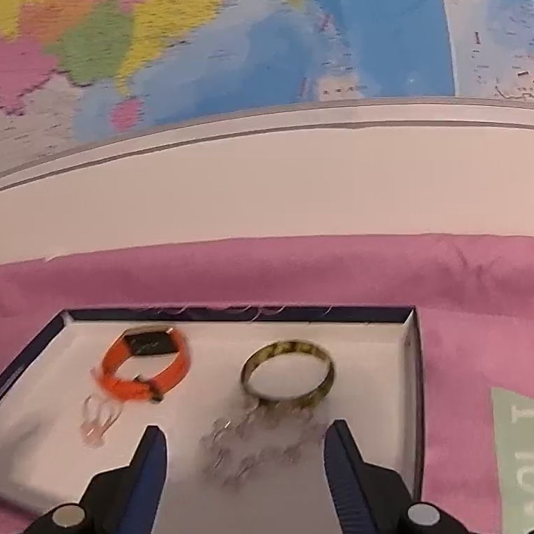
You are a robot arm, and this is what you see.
> To set a cup down right next to the orange watch at column 137, row 343, which side of the image should it go on, left or right?
Left
> If you kept only the pixel columns with index above width / 2, would the part of the pink flowered cloth at column 532, row 327 still be visible?
Yes
> The map at column 44, row 3 sits toward which compass direction, east or west, if this photo was taken with the camera level and looking north?
West
> Picture this frame reflected across its horizontal center line. On which side of the orange watch at column 137, row 343, left or right, does the map at column 44, row 3 land?
Left
